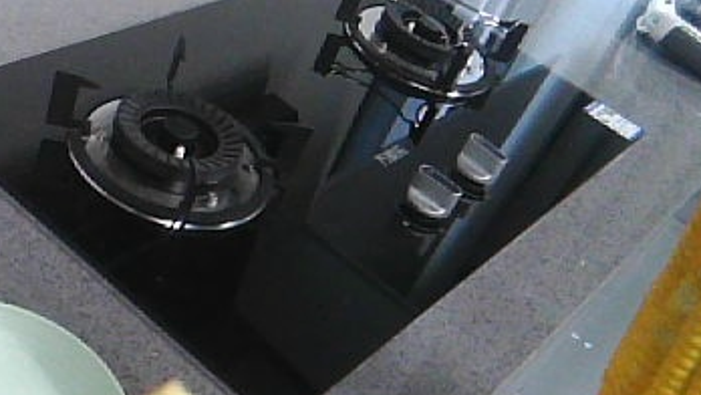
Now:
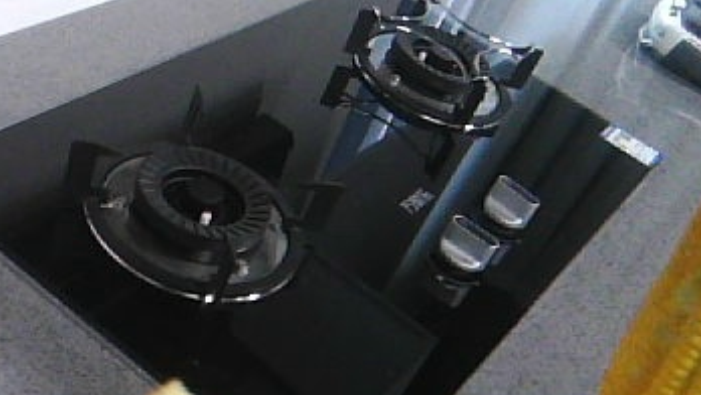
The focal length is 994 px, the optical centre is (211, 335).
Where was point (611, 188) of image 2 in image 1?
[588, 157]
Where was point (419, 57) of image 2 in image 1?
[408, 27]
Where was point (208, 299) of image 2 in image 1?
[176, 225]
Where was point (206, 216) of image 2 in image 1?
[180, 150]
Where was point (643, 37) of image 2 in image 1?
[640, 25]
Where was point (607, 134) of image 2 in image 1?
[591, 108]
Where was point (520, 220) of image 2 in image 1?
[490, 176]
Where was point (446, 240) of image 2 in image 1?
[413, 188]
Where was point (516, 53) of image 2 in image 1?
[503, 26]
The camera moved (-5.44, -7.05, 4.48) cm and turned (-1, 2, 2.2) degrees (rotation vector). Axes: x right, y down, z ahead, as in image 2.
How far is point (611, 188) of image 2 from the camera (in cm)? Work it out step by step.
Same point in image 1: (588, 157)
Lens distortion: small
Without the rotation = (588, 157) rotated by (1, -2, -2.2) degrees = (543, 128)
Shift in x = 543 - 611 = -68 px
Pixels from centre = 543 - 211 = 332 px
Depth = (focal length × move right - pixels from centre × move ahead) / shift = (994 × (-5.44) - 332 × 4.48) / (-68) = (-5407.36 - 1487.36) / (-68) = -6894.72 / (-68) = 101.4 cm
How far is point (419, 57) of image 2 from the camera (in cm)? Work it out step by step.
Same point in image 1: (408, 27)
Lens distortion: small
Without the rotation = (408, 27) rotated by (1, -2, -2.2) degrees = (361, 3)
Shift in x = 361 - 419 = -58 px
Pixels from centre = 361 - 211 = 150 px
Depth = (focal length × move right - pixels from centre × move ahead) / shift = (994 × (-5.44) - 150 × 4.48) / (-58) = (-5407.36 - 672) / (-58) = -6079.36 / (-58) = 104.8 cm
